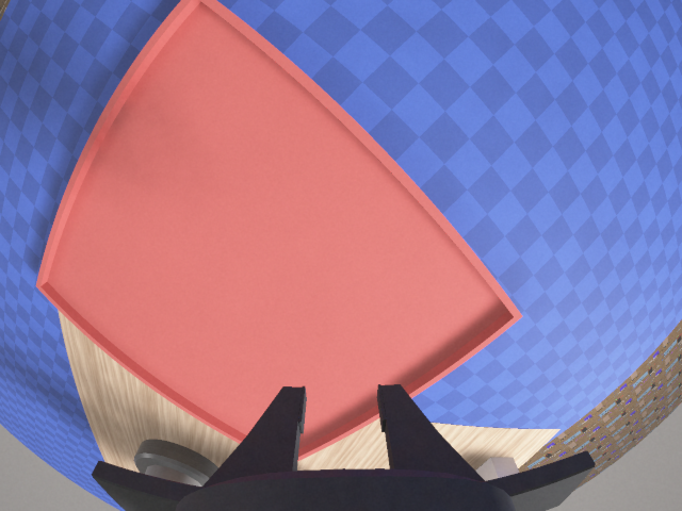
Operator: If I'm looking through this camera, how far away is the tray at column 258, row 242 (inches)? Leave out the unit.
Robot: 5.9
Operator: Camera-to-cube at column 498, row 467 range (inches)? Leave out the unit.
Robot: 9.2
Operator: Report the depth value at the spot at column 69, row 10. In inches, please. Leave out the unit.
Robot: 3.8
